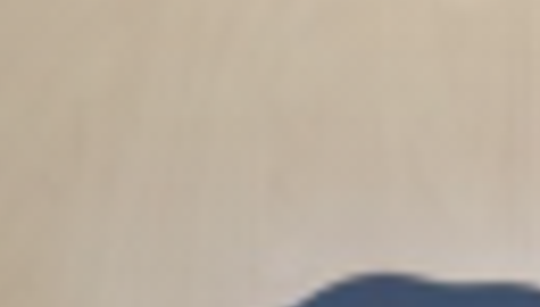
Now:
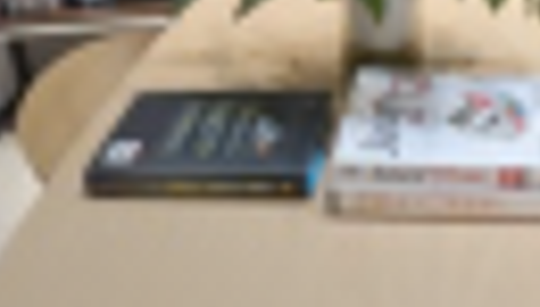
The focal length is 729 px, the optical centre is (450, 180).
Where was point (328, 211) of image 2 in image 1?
out of view
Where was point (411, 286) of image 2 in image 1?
[209, 6]
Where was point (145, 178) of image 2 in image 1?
out of view
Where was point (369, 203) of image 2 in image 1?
out of view
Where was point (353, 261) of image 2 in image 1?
out of view
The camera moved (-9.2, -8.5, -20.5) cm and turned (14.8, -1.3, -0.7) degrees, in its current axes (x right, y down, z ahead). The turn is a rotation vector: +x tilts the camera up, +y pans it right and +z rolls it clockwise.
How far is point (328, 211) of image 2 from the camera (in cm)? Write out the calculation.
Same point in image 1: out of view, so can't triangulate
Depth ≈ 68.7 cm
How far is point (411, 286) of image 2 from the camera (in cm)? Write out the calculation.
Same point in image 1: (209, 6)
Lens distortion: too large to triangulate
Depth ≈ 60.5 cm
